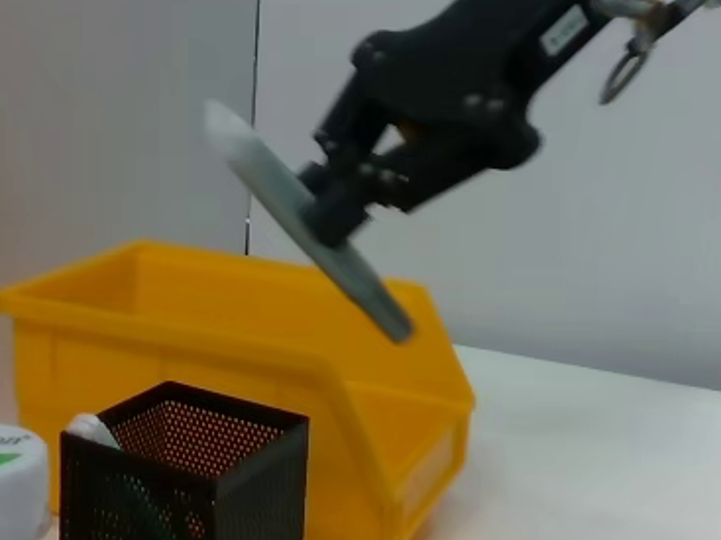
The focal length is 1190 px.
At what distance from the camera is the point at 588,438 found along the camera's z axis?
2.555ft

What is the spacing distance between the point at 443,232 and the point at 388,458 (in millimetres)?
350

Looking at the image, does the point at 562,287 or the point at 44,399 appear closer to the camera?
the point at 44,399

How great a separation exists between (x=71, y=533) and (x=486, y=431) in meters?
0.373

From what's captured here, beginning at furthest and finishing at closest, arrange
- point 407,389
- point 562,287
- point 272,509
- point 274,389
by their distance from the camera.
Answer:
1. point 562,287
2. point 407,389
3. point 274,389
4. point 272,509

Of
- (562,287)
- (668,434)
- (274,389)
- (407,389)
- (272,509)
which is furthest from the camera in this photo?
(562,287)

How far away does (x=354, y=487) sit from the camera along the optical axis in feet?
1.784

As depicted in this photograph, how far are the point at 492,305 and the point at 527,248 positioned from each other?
0.055m

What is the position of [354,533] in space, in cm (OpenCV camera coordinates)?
(-0.3, 12.0, 55.2)

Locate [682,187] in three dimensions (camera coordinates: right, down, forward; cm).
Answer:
(24.2, -6.3, 91.6)

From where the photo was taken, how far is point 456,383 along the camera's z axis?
0.653 meters

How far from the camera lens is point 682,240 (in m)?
0.924

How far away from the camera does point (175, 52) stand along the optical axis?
0.847m

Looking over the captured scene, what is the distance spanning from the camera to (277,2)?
962 millimetres

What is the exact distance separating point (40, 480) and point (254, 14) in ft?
2.440

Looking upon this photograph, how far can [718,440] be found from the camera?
79.0 cm

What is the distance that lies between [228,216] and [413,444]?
37.9 cm

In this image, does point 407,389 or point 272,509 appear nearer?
point 272,509

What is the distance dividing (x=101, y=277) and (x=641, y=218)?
449 mm

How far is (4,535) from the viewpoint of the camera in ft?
0.846

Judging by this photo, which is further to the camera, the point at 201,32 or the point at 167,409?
the point at 201,32

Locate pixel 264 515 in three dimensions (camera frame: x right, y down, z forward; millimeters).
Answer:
(-37, 94, 460)

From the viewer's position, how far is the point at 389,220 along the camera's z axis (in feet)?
3.214
